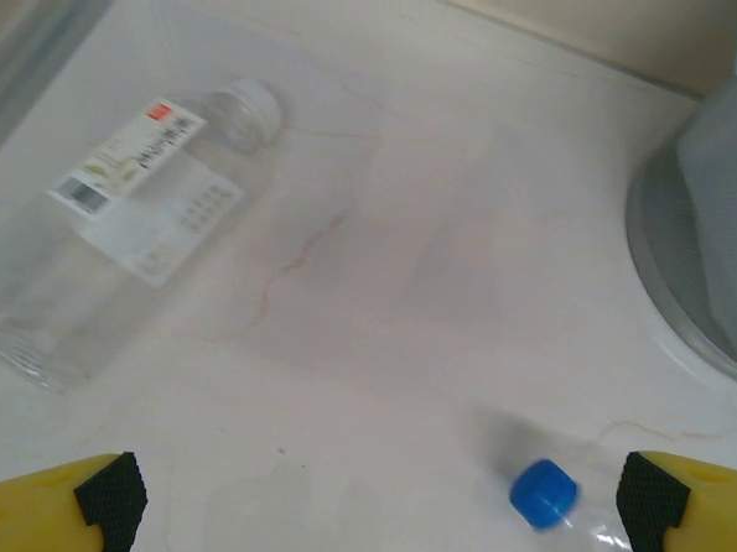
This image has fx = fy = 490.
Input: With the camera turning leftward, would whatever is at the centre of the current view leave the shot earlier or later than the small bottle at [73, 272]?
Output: earlier
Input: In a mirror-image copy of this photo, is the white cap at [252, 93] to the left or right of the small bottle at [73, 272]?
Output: left
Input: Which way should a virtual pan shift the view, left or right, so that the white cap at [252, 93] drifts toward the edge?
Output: right
